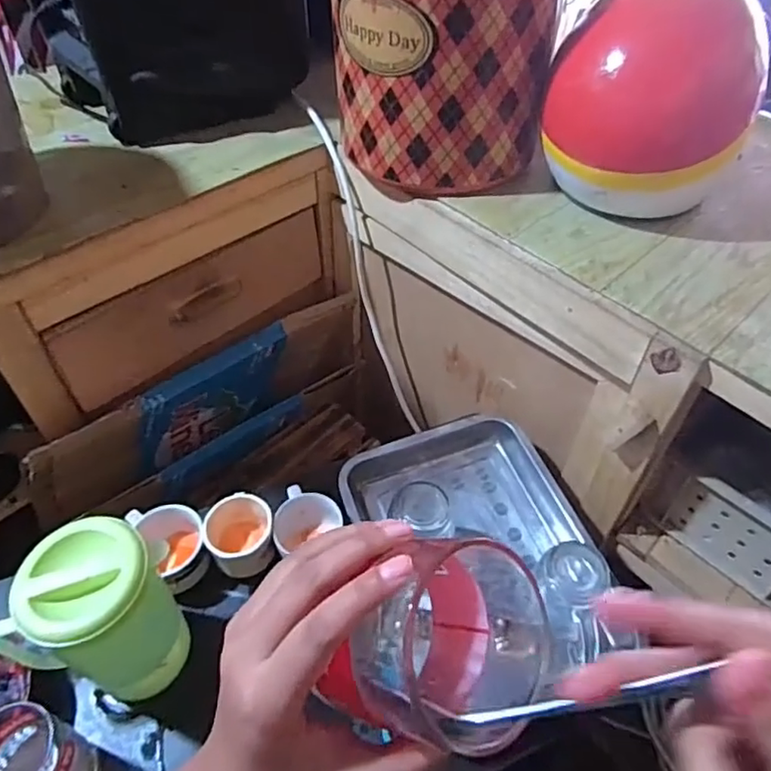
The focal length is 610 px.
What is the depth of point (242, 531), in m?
0.67
